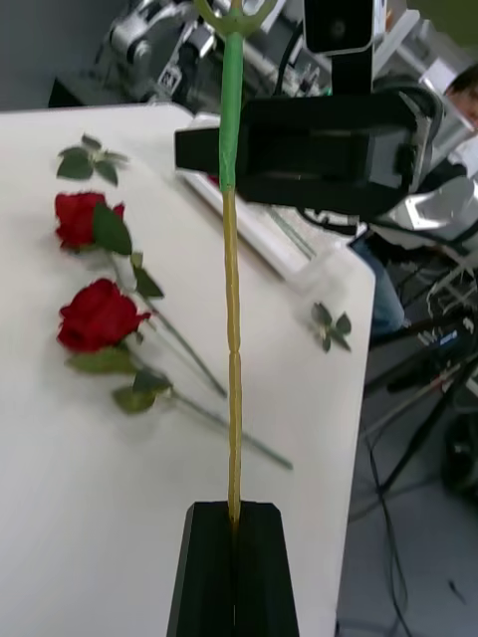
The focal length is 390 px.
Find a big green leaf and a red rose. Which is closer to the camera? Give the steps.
Big green leaf: pixel (109, 231), depth ≈ 45.6 cm
Red rose: pixel (99, 315), depth ≈ 36.7 cm
Comparison: 36.7 < 45.6
Closer: red rose
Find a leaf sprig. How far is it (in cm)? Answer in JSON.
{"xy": [82, 162], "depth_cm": 61.4}
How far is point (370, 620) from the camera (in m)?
1.247
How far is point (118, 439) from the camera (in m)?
0.369
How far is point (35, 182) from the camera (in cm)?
53.5
